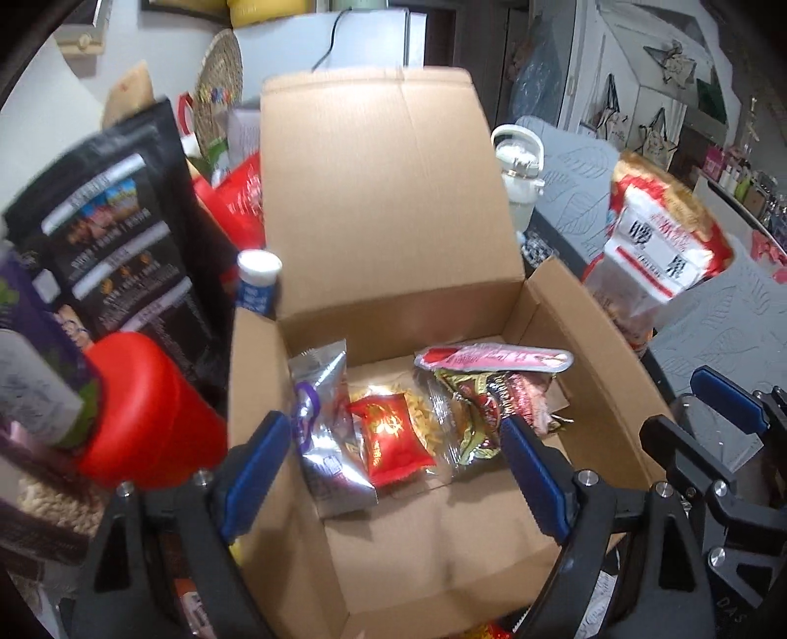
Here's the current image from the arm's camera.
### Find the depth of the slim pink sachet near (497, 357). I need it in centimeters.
About 22.6 cm.

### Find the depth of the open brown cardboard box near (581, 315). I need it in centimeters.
About 21.9 cm.

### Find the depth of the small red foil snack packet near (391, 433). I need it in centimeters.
About 20.0 cm.

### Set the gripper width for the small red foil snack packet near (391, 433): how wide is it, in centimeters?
About 3.9 cm.

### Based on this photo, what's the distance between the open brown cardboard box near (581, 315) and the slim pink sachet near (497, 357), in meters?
About 0.084 m.

